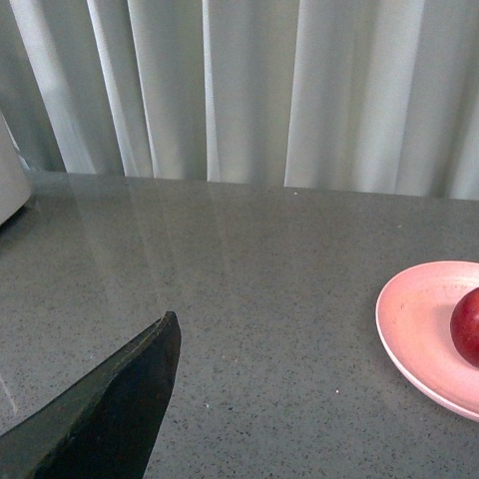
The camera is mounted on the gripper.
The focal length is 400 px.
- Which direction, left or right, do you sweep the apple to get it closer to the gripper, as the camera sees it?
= left
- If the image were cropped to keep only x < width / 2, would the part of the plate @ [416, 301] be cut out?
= yes
